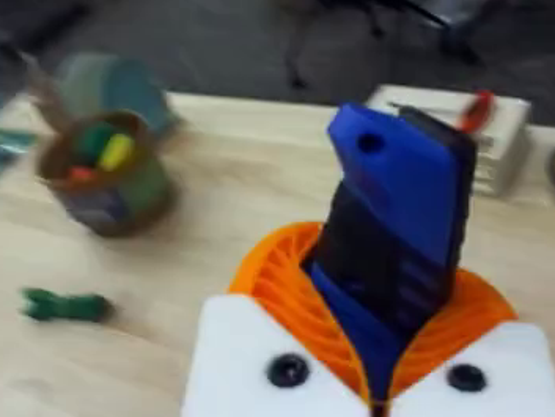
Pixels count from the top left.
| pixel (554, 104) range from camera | 203.8 cm |
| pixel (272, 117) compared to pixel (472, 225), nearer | pixel (472, 225) |
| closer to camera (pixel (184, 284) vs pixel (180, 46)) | pixel (184, 284) |
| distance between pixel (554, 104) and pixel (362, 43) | 108.2 cm |
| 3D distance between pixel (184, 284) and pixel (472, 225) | 31.4 cm |
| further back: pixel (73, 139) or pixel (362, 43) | pixel (362, 43) |
